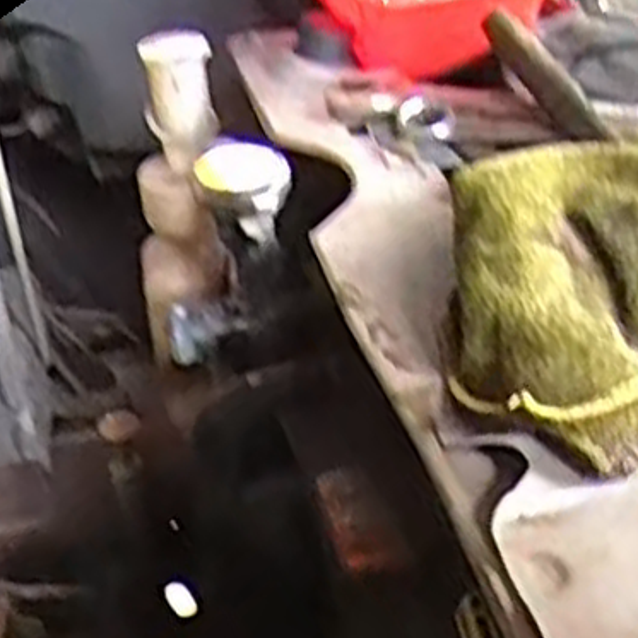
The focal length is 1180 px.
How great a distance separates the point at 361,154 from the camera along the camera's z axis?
54.7 centimetres

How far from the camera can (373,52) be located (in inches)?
24.29

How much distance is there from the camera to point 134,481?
0.642 meters

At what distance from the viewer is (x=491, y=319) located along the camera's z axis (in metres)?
0.384

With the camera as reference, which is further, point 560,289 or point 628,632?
point 560,289

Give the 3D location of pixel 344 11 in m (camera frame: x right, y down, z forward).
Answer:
(0.015, -0.175, 0.677)

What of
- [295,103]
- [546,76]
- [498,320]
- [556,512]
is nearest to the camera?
[556,512]

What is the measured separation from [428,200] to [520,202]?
9.1 cm

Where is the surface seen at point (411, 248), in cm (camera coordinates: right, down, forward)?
(3.7, -2.8, 47.6)

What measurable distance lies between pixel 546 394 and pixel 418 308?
9.5cm

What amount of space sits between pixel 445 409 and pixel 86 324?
19.22 inches

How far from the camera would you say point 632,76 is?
569 millimetres

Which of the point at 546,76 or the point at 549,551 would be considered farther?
the point at 546,76

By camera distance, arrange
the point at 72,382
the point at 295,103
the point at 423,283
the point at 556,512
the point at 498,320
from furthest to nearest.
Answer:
the point at 72,382, the point at 295,103, the point at 423,283, the point at 498,320, the point at 556,512

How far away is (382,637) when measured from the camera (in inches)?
18.09

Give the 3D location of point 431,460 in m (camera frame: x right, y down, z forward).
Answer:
(0.035, 0.044, 0.363)

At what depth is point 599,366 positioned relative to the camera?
13.73 inches

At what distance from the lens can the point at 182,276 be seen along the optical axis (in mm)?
650

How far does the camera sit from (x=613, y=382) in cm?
34.4

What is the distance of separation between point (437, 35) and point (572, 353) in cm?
28.1

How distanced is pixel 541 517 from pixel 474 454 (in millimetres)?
38

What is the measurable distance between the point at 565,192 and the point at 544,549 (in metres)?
0.164

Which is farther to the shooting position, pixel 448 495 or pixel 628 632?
pixel 448 495
